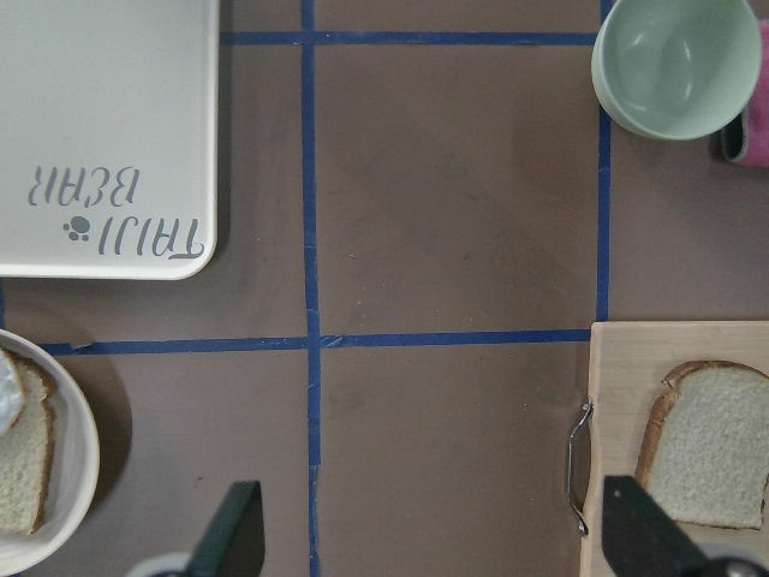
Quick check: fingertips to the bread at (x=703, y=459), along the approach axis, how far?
28 centimeters
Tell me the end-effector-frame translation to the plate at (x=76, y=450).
Left: 26 centimeters; down: 10 centimeters; forward: 27 centimeters
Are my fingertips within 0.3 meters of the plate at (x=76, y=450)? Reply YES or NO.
NO
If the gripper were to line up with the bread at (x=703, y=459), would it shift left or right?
Right
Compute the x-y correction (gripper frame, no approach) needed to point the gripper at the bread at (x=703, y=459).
Right: 24 centimeters; down: 11 centimeters
